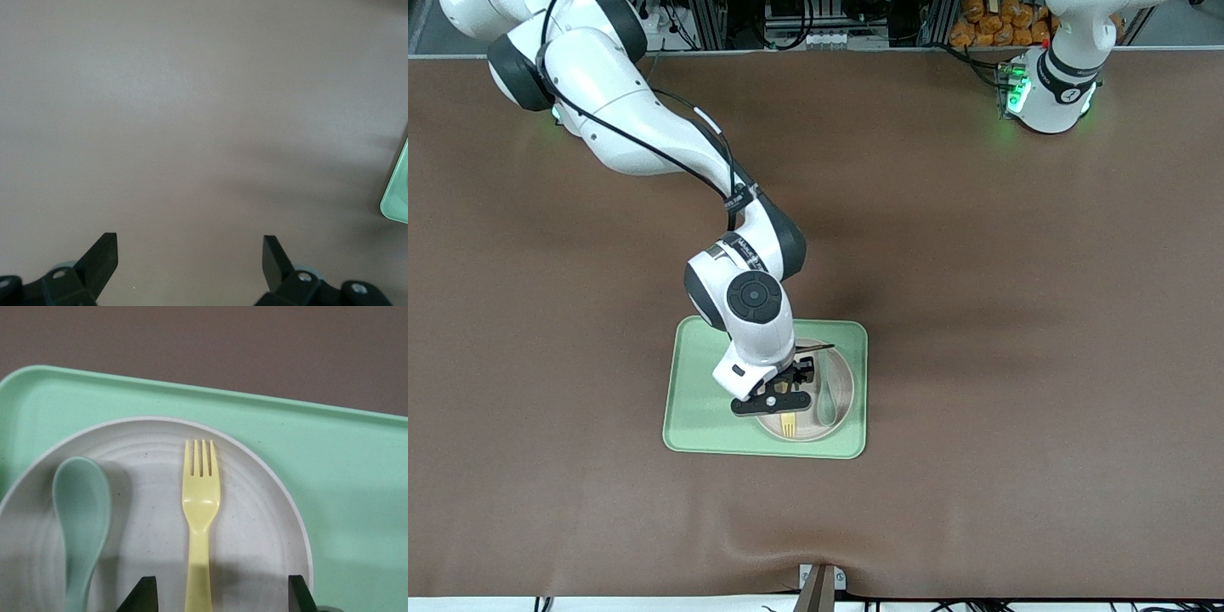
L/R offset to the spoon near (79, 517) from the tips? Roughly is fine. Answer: left 9 cm
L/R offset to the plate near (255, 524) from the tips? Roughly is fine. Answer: right 2 cm
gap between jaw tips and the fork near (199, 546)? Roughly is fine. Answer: 4 cm
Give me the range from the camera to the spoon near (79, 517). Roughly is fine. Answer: 18 cm
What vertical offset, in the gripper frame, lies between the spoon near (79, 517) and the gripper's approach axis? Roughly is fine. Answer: up 3 cm
